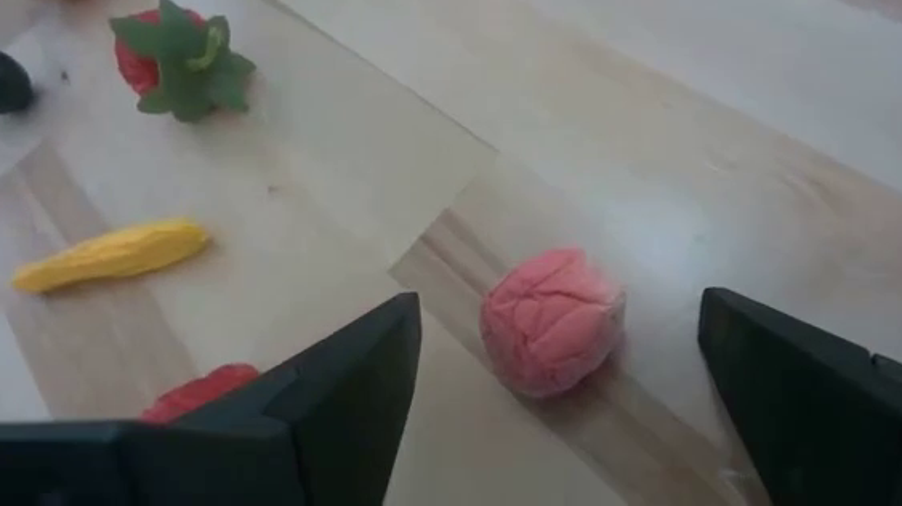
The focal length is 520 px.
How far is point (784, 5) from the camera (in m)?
0.13
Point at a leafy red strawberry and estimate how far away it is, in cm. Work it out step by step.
Position in the image: (177, 60)
Opposite edges: (172, 1), (198, 118)
Span in pixels = sqrt((198 - 172)^2 + (118 - 1)^2) = 120 px
Physical span ≈ 3.5 cm
Depth = focal length * physical span / span in pixels = 520 * 3.5 / 120 = 15.2 cm
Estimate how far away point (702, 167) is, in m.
0.12
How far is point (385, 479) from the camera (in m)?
0.09
